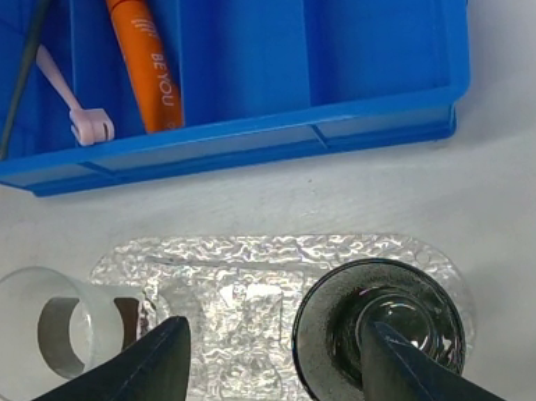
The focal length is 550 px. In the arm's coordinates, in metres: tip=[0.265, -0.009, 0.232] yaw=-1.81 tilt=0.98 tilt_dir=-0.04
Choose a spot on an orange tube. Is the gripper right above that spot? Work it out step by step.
Orange tube: at (158, 96)
Going straight down, the gripper lands at: (374, 317)
Error right in the image ≈ -0.148 m
Error up in the image ≈ 0.155 m
Image right, in the arm's axes = (cos(yaw), sin(yaw)) = (cos(-1.81), sin(-1.81)) = (-0.237, -0.972)
Image up, in the arm's axes = (-sin(yaw), cos(yaw)) = (0.972, -0.237)
Move = error right · image right + error up · image up = -0.148 · (-0.237, -0.972) + 0.155 · (0.972, -0.237) = (0.186, 0.107) m
New position = tip + move = (0.265, -0.009) + (0.186, 0.107) = (0.451, 0.098) m
Distance to move = √(0.186² + 0.107²) = 0.215 m
Lined up (within 0.02 m)? 0.215 ≥ 0.02, so no
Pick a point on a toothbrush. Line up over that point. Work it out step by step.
Toothbrush: at (93, 126)
Going straight down, the gripper lands at: (374, 317)
Error right in the image ≈ -0.158 m
Error up in the image ≈ 0.116 m
Image right, in the arm's axes = (cos(yaw), sin(yaw)) = (cos(-1.81), sin(-1.81)) = (-0.237, -0.972)
Image up, in the arm's axes = (-sin(yaw), cos(yaw)) = (0.972, -0.237)
Move = error right · image right + error up · image up = -0.158 · (-0.237, -0.972) + 0.116 · (0.972, -0.237) = (0.150, 0.126) m
New position = tip + move = (0.265, -0.009) + (0.150, 0.126) = (0.415, 0.117) m
Distance to move = √(0.150² + 0.126²) = 0.196 m
Lined up to begin with (within 0.02 m)? 0.196 ≥ 0.02, so no
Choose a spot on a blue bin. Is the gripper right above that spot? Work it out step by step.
Blue bin: at (316, 42)
Going straight down, the gripper lands at: (374, 317)
Error right in the image ≈ -0.034 m
Error up in the image ≈ 0.184 m
Image right, in the arm's axes = (cos(yaw), sin(yaw)) = (cos(-1.81), sin(-1.81)) = (-0.237, -0.972)
Image up, in the arm's axes = (-sin(yaw), cos(yaw)) = (0.972, -0.237)
Move = error right · image right + error up · image up = -0.034 · (-0.237, -0.972) + 0.184 · (0.972, -0.237) = (0.187, -0.011) m
New position = tip + move = (0.265, -0.009) + (0.187, -0.011) = (0.452, -0.020) m
Distance to move = √(0.187² + (-0.011)²) = 0.187 m
Lined up (within 0.02 m)? 0.187 ≥ 0.02, so no
